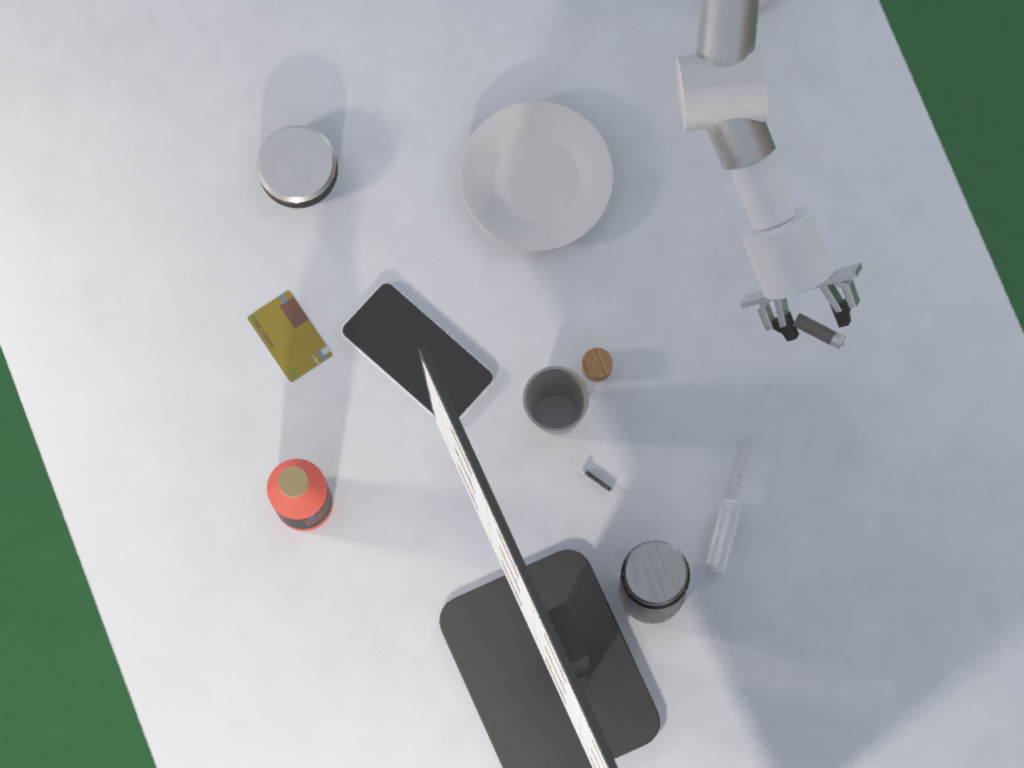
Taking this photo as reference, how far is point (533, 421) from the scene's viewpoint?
3.220m

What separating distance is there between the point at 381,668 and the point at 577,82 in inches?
26.11

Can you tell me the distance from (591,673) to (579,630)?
0.152 ft

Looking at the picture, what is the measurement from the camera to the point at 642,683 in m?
3.252

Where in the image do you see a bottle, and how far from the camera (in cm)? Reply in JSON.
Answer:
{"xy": [300, 494], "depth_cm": 316.7}

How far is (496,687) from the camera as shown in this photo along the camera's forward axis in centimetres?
325.4

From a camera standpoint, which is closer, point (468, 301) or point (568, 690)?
point (568, 690)

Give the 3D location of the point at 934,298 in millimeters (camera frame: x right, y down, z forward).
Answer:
(447, -91, 3335)

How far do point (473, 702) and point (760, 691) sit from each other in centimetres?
29.7

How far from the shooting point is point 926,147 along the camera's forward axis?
132.53 inches

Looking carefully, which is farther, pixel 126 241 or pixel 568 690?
pixel 126 241

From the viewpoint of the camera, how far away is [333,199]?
3.366 m

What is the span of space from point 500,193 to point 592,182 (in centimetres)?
9.9

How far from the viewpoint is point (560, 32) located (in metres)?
3.397

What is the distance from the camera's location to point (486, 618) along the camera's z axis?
3.268 meters

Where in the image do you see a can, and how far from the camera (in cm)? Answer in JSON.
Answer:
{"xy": [297, 166], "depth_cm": 333.8}

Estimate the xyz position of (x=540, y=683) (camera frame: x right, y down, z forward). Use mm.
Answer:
(29, 309, 3254)

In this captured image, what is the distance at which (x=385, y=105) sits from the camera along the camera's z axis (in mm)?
3385
